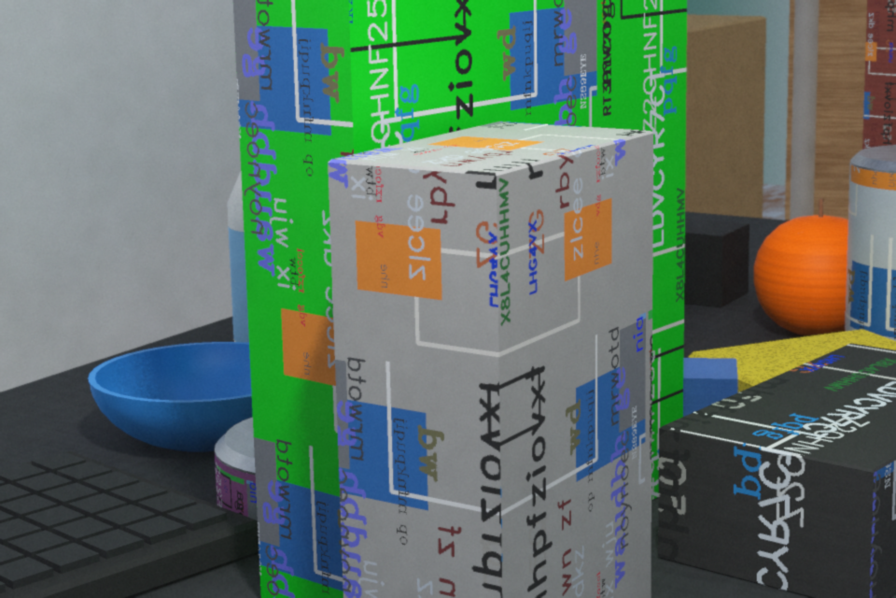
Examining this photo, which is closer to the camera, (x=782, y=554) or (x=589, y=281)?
(x=589, y=281)

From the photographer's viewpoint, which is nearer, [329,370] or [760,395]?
[329,370]

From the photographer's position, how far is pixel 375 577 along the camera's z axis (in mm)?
545

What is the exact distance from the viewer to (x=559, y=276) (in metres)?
0.53

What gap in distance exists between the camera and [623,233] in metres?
0.56

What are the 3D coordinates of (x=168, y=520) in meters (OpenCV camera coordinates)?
(-0.104, 0.083, 0.660)

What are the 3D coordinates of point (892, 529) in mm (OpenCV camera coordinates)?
(154, 80, 612)

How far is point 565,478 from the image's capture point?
54.5 cm

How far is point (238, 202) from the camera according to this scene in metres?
0.91

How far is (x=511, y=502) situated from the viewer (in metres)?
0.52

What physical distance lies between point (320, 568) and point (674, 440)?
138 mm

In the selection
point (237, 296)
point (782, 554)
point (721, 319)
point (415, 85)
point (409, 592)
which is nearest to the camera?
point (409, 592)

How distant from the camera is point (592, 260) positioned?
545mm

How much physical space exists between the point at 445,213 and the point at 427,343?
40 millimetres

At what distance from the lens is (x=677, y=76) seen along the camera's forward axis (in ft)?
2.27

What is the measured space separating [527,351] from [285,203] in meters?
0.11

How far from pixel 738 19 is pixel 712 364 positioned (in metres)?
2.30
